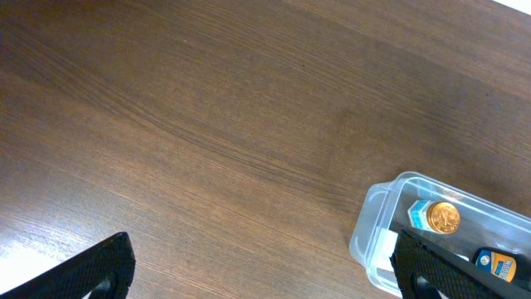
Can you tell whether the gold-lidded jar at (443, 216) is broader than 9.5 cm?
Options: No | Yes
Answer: No
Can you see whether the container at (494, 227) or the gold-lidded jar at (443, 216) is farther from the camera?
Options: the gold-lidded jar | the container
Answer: the container
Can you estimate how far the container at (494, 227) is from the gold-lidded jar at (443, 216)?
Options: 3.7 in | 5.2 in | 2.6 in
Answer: 5.2 in
